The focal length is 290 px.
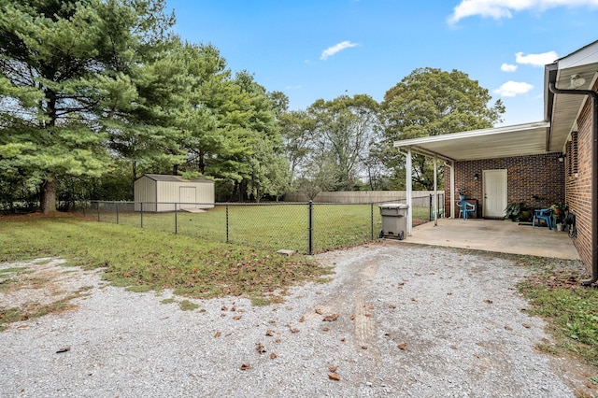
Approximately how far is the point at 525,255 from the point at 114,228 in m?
11.2

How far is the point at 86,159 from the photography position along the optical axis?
11.5 metres

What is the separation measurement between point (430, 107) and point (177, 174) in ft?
63.5

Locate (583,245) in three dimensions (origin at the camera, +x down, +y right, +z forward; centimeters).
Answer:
(81, 497, 512)

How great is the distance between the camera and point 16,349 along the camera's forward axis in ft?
8.17

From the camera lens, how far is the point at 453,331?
2770 mm

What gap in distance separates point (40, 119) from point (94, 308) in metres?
11.8

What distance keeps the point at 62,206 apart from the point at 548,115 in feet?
65.2

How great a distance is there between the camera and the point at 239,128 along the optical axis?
21.7 m

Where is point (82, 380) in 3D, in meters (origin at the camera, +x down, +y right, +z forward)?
(1.28, -1.52, 2.06)

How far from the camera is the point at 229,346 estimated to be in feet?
8.32

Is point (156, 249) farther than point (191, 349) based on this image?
Yes

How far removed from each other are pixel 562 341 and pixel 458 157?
10.6 metres

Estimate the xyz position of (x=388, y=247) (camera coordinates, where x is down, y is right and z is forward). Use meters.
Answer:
(1.10, 2.04, 6.72)

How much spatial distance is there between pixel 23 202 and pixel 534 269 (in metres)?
19.8

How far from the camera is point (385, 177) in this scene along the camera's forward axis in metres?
30.3

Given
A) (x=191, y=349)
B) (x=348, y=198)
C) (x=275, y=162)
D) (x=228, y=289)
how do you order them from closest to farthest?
(x=191, y=349) → (x=228, y=289) → (x=275, y=162) → (x=348, y=198)

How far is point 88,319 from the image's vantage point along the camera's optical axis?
3.12 meters

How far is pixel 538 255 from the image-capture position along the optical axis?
18.4ft

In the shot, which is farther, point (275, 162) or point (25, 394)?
point (275, 162)

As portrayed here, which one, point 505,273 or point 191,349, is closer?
point 191,349

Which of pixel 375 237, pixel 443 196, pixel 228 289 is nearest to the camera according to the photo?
pixel 228 289

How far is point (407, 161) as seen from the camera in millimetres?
8227
